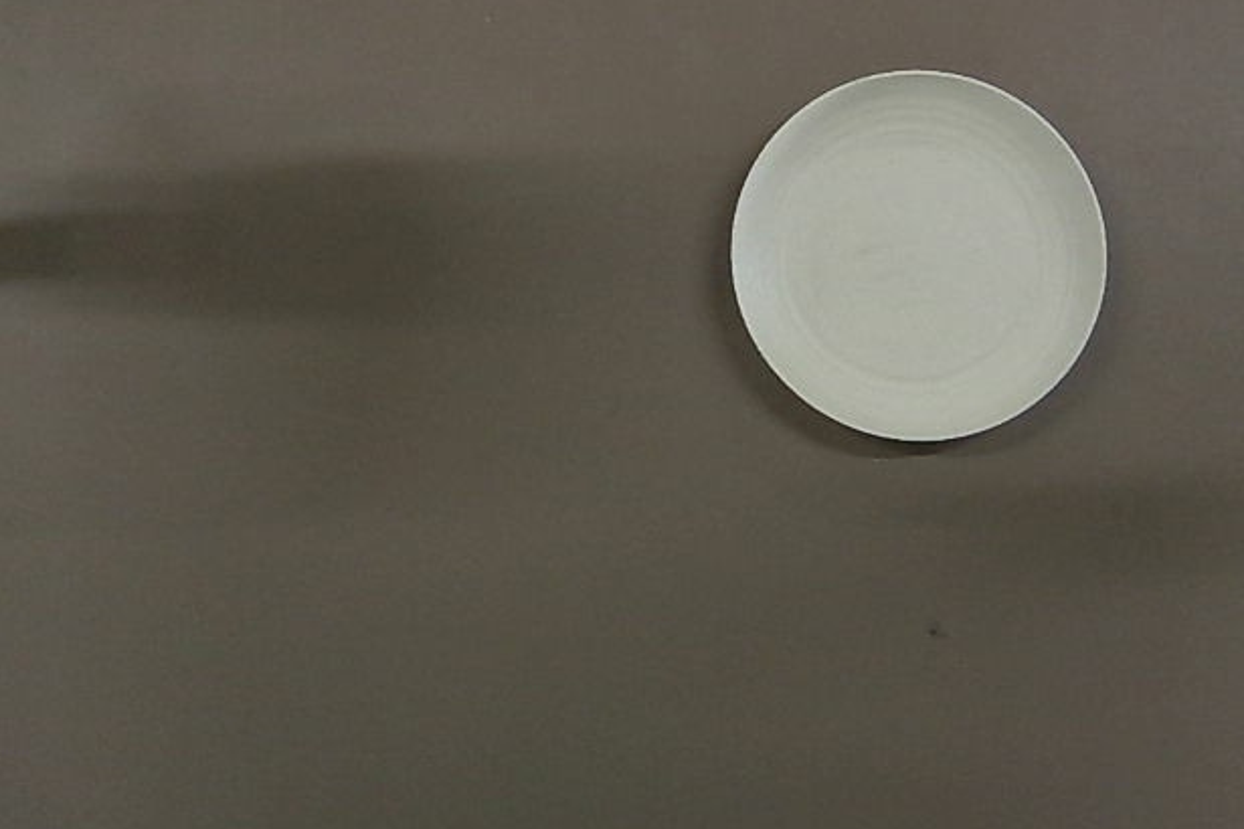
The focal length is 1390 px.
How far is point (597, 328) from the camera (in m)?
0.853
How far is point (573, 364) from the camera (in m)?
0.850
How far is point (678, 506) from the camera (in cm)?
84.2
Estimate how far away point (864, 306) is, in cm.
84.9
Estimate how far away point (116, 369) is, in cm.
84.9
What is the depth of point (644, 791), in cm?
82.0
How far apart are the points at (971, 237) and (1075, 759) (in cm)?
31.8
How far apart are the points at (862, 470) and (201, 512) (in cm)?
40.4
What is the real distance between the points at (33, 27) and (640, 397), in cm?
45.0
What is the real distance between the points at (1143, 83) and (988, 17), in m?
0.107
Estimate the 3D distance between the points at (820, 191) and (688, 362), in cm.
13.4
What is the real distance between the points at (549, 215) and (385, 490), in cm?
19.6
